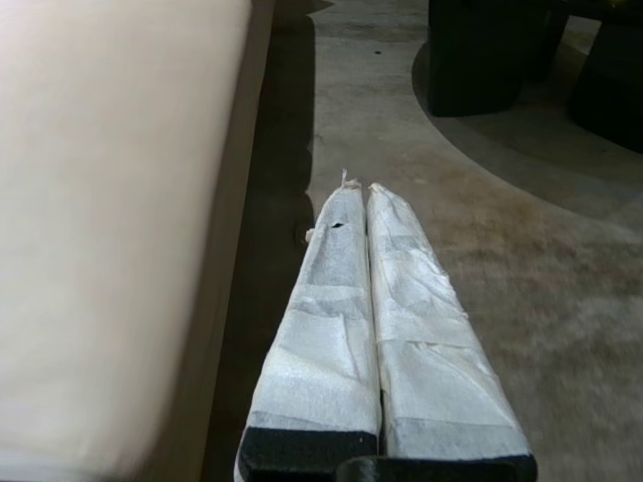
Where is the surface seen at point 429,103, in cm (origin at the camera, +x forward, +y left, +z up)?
(135.4, -27.1, 34.7)

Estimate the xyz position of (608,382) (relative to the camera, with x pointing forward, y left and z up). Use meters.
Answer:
(0.861, -0.455, -0.224)

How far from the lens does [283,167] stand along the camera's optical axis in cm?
120.0

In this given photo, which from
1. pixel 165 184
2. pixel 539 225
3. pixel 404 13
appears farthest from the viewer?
pixel 404 13

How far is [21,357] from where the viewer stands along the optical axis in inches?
14.16

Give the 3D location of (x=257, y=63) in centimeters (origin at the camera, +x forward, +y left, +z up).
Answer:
(88.9, 10.9, 29.5)

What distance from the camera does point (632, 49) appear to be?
118.5cm

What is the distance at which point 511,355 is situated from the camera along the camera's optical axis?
2.917 feet

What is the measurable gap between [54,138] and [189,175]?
141 mm

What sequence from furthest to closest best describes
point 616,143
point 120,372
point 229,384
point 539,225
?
point 616,143, point 539,225, point 229,384, point 120,372

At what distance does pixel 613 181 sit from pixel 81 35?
3.671 feet

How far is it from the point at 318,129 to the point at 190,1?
0.557 metres

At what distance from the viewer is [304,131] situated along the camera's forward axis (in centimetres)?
130.1

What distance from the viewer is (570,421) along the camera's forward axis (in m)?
0.814

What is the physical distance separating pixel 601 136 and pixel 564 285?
551 millimetres

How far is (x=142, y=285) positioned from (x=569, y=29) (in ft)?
5.731

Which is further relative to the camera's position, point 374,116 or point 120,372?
point 374,116

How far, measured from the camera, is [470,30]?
3.866 ft

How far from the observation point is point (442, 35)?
3.926 feet

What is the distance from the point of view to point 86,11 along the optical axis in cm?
73.2

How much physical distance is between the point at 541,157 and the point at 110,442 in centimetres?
118.8

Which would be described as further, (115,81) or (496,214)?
(496,214)

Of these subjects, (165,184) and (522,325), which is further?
(522,325)
